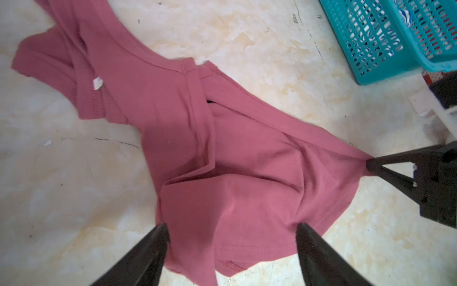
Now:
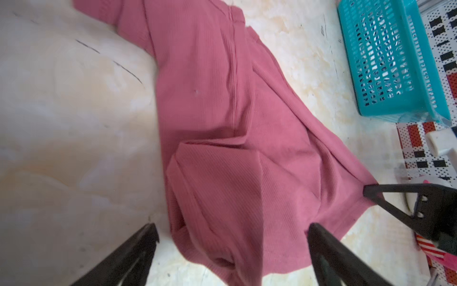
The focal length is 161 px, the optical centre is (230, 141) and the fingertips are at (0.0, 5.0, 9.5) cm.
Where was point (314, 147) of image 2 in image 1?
[293, 144]
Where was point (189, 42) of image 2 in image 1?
[152, 110]
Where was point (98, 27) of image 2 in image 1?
[103, 123]
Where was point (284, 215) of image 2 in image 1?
[260, 215]
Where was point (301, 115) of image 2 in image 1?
[269, 123]
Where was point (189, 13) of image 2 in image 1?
[145, 92]
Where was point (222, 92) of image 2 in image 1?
[187, 134]
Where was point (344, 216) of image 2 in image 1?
[338, 199]
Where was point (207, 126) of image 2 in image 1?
[183, 162]
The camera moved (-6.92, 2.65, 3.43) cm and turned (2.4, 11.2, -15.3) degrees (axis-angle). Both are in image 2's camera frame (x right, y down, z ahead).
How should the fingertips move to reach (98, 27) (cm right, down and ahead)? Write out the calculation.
Same point in image 1: (103, 123)
Lens distortion: small
Without the rotation = (103, 123) rotated by (-2.4, -11.2, 15.3) degrees = (55, 83)
Shift in y = 83 - 27 = 56 px
Pixels from centre = 83 - 141 = -58 px
Depth = (focal length * move down - pixels from centre * move ahead) / shift = (161 * 2.65 - (-58) * 3.43) / 56 = (426.65 - (-198.94)) / 56 = 625.59 / 56 = 11.2 cm
Right of the camera: about -9.2 cm
Down from the camera: about -7.5 cm
Offset = (right, down, depth) - fingertips = (-9.2, -7.5, 11.2) - (0.0, 5.0, 9.5) = (-9.2, -12.5, 1.7) cm
Between the fingers? no
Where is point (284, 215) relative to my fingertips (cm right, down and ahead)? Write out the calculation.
Same point in image 1: (260, 215)
Lens distortion: small
Without the rotation = (260, 215) rotated by (-2.4, -11.2, 15.3) degrees = (207, 224)
Shift in x = 207 - 284 = -77 px
Pixels from centre = 207 - 230 = -23 px
Depth = (focal length * move right - pixels from centre * move ahead) / shift = (161 * (-6.92) - (-23) * 3.43) / (-77) = (-1114.12 - (-78.89)) / (-77) = -1035.23 / (-77) = 13.4 cm
Right of the camera: about 4.5 cm
Down from the camera: about 5.8 cm
Offset = (right, down, depth) - fingertips = (4.5, 5.8, 13.4) - (0.0, 5.0, 9.5) = (4.5, 0.8, 3.9) cm
Between the fingers? no
